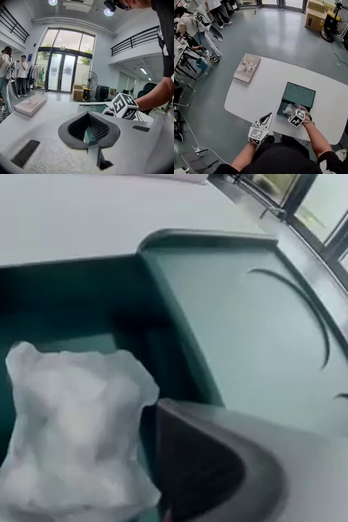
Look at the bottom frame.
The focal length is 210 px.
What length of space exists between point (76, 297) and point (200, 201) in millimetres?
351

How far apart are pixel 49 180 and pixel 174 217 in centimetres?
22.5

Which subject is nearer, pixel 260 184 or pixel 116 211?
pixel 116 211

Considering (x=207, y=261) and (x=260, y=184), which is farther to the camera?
(x=260, y=184)

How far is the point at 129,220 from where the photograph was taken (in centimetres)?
26.1

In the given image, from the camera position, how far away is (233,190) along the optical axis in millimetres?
2835

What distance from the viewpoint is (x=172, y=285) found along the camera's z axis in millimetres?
128

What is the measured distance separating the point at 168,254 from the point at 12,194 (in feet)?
0.930

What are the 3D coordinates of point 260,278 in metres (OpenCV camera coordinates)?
(0.068, -0.049, 0.170)

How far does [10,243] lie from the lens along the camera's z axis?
16.7 centimetres

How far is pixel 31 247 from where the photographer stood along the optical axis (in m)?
0.178

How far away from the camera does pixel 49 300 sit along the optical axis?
5.53 inches

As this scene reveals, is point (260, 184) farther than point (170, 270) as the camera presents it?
Yes

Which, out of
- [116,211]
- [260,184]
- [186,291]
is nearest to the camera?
[186,291]

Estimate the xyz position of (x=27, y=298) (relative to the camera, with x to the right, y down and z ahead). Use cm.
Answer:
(-10.5, -3.3, 13.0)

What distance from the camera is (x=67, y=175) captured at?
0.270 metres

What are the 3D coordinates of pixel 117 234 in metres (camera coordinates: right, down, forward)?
(-0.061, -0.139, 0.238)

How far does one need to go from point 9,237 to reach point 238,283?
238 mm

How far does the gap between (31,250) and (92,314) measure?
0.357 ft

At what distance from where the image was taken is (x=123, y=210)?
26.9 cm

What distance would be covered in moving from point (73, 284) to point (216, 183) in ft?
11.687

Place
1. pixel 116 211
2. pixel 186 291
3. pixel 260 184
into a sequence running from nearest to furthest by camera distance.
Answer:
pixel 186 291
pixel 116 211
pixel 260 184

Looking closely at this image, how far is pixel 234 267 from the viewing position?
0.531 feet
